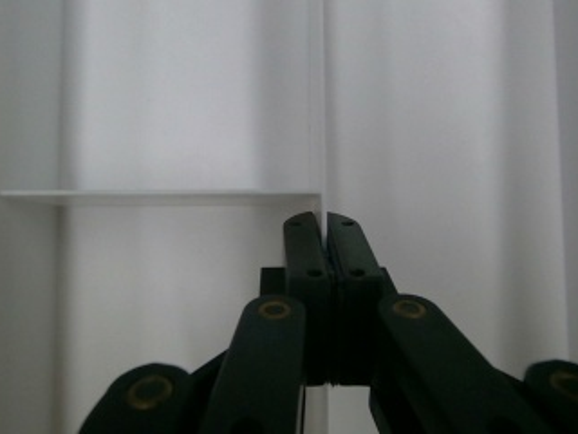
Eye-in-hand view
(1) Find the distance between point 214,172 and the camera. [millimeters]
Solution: 190
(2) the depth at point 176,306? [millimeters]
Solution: 181
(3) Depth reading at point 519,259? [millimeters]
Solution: 188
